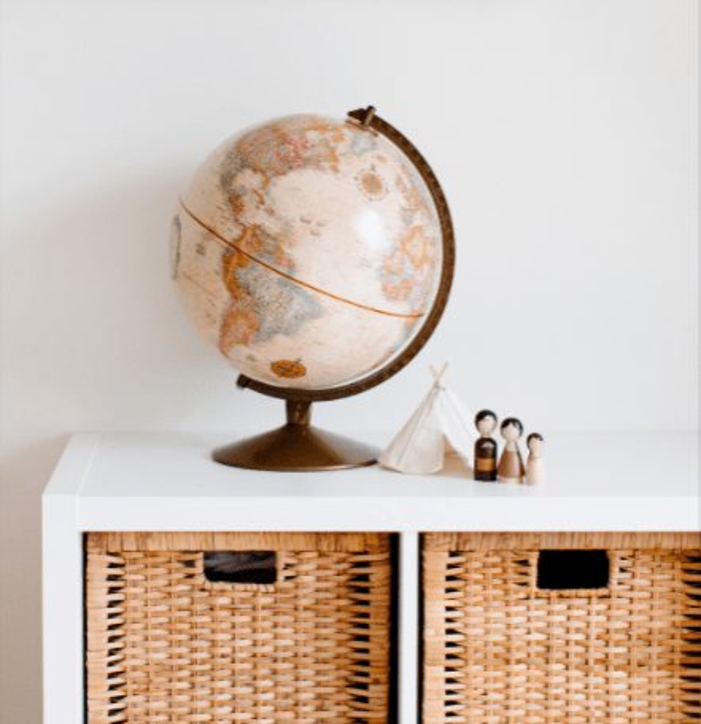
Length of the wooden peg doll at 511,452 (longest side)?
A. 0.15 m
B. 0.07 m
C. 0.10 m
Answer: B
narrower than 0.56 m, the globe sphere?
A. Yes
B. No
Answer: A
How wide is the miniature white teepee where the fingers would close on it?
A. 0.19 m
B. 0.11 m
Answer: B
How long does the globe pedestal measure from end to end?
A. 0.12 m
B. 0.46 m
C. 0.19 m
D. 0.30 m
Answer: C
Need the dark wooden peg doll at 485,447's length.
A. 0.37 m
B. 0.08 m
C. 0.81 m
D. 0.17 m
Answer: B
What's the distance to the globe pedestal from the camera position?
A. 1.52 m
B. 0.81 m
Answer: A
Okay, and how long is the brass globe stand at 299,401?
A. 0.62 m
B. 0.38 m
Answer: B
Would a ruler show the dark wooden peg doll at 485,447 as wider than 0.05 m?
A. No
B. Yes
Answer: A
